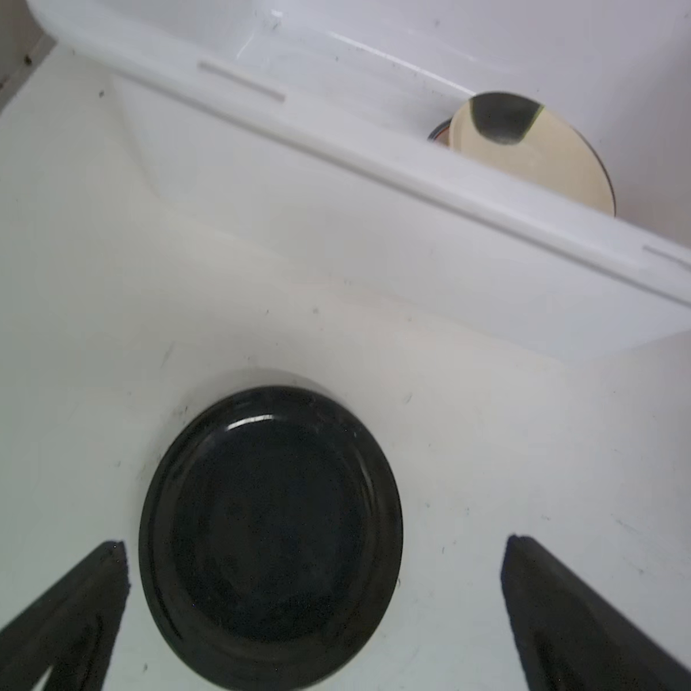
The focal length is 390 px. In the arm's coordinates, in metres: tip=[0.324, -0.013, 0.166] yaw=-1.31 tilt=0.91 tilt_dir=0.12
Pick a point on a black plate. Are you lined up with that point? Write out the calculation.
Black plate: at (269, 550)
Where the gripper would land if lowered straight down: (269, 545)
Gap right in the image ≈ 0.000 m
Gap up in the image ≈ -0.003 m
Image right, in the arm's axes = (cos(yaw), sin(yaw)) = (cos(-1.31), sin(-1.31)) = (0.258, -0.966)
Image up, in the arm's axes = (-sin(yaw), cos(yaw)) = (0.966, 0.258)
Move = gap right * image right + gap up * image up = 0.000 * (0.258, -0.966) + (-0.003) * (0.966, 0.258) = (-0.003, -0.001) m
Goal = tip + move = (0.324, -0.013) + (-0.003, -0.001) = (0.321, -0.014) m
Length of the move = sqrt((-0.003)^2 + (-0.001)^2) = 0.003 m
Lined up (within 0.02 m)? 0.003 < 0.02, so yes
